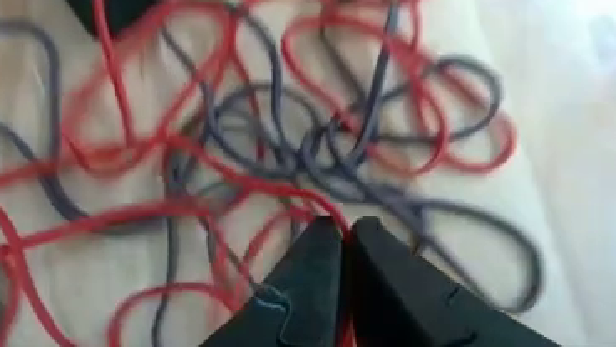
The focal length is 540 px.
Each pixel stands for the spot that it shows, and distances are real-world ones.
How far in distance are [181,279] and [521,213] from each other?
4.21 inches

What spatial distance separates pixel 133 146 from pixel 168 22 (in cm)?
4.4

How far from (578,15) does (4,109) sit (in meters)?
0.201

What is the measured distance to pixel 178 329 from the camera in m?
0.149

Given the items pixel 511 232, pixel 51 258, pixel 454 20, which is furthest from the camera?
pixel 454 20

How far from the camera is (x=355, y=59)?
0.596 ft

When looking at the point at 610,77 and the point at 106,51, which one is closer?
the point at 106,51

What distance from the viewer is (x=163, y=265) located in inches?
6.00

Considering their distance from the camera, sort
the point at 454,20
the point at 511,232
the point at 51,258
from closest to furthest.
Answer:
the point at 51,258
the point at 511,232
the point at 454,20

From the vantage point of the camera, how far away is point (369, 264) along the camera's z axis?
85 mm

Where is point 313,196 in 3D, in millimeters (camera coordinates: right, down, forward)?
(2, 7, 164)

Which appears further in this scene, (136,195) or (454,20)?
(454,20)

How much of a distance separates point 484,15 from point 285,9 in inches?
2.86

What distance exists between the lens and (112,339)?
144 millimetres

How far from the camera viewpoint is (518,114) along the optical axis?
185 millimetres

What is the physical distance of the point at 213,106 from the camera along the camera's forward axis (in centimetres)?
16.8

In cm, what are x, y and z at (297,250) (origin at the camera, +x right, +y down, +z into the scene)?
(-0.2, 1.2, 8.8)

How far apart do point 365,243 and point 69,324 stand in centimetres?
9.5

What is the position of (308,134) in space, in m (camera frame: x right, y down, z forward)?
(0.000, -0.012, 0.169)

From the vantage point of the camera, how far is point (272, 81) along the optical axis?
0.174 meters

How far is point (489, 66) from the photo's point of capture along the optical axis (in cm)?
18.9

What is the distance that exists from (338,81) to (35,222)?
0.100 meters

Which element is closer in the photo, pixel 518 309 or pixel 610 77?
pixel 518 309
